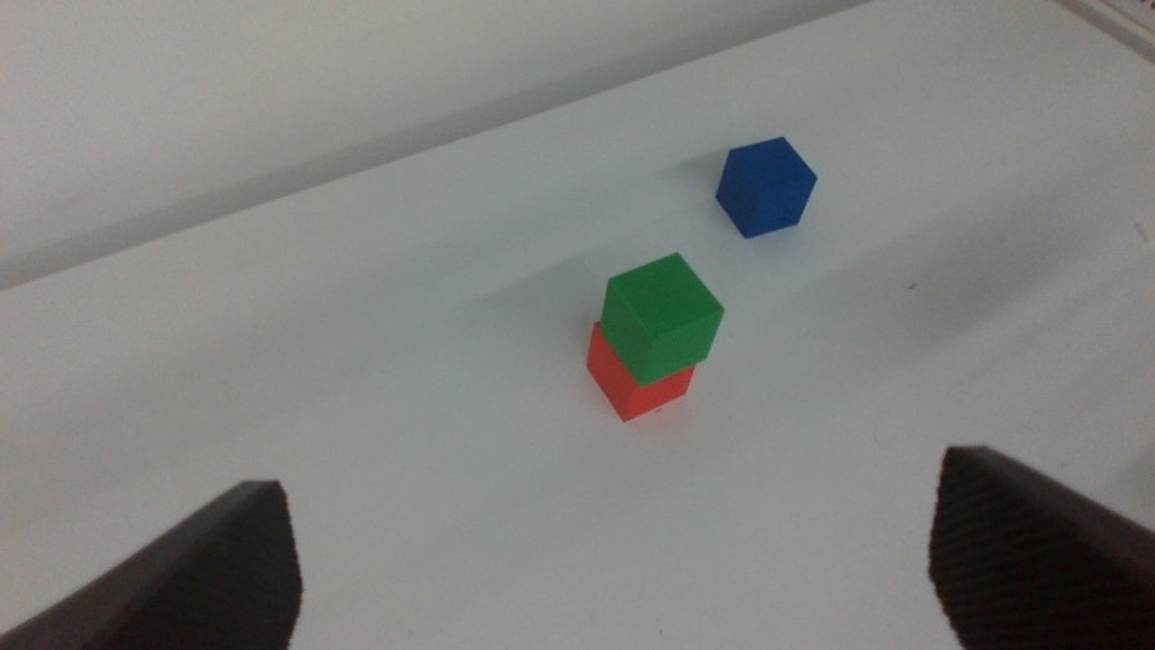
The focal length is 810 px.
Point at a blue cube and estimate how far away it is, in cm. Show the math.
Pixel: (767, 177)
Edge pixels: (717, 200), (813, 173)
Apparent size = √((813 − 717)² + (200 − 173)²) = 100 px
Physical size ≈ 7.6 cm
Depth = focal length × physical size / apparent size = 810 × 7.6 / 100 = 61.6 cm
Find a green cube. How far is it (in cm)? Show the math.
Pixel: (659, 309)
Edge pixels: (608, 340), (712, 295)
Apparent size = √((712 − 608)² + (340 − 295)²) = 113 px
Physical size ≈ 6.9 cm
Depth = focal length × physical size / apparent size = 810 × 6.9 / 113 = 49.5 cm
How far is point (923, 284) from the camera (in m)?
0.61
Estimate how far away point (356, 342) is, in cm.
54.4
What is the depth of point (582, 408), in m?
0.53
